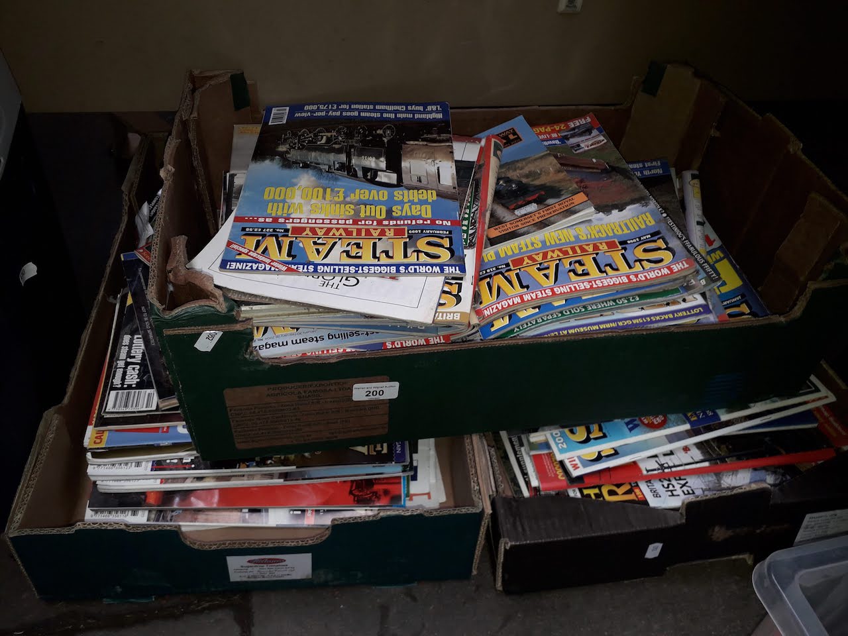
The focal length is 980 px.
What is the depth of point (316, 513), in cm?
88.3
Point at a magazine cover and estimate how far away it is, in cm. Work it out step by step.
Location: (266, 497)
Edges: (88, 502), (403, 492)
Size in pixels = sqrt((403 - 88)^2 + (502 - 492)^2) = 315 px
Real size: about 28.5 cm
Distance from the camera = focal length * real size / size in pixels = 980 * 28.5 / 315 = 88.7 cm
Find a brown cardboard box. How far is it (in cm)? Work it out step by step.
Location: (212, 553)
Edges: (32, 454), (473, 570)
Size in pixels = sqrt((473 - 32)^2 + (570 - 454)^2) = 456 px
Real size: about 39.9 cm
Distance from the camera = focal length * real size / size in pixels = 980 * 39.9 / 456 = 85.8 cm
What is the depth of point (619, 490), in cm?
89.3
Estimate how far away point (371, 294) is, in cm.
76.4
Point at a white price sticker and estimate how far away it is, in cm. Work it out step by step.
Location: (269, 567)
Edges: (227, 568), (311, 566)
Size in pixels = sqrt((311 - 227)^2 + (568 - 566)^2) = 84 px
Real size: about 7.4 cm
Distance from the camera = focal length * real size / size in pixels = 980 * 7.4 / 84 = 86.3 cm
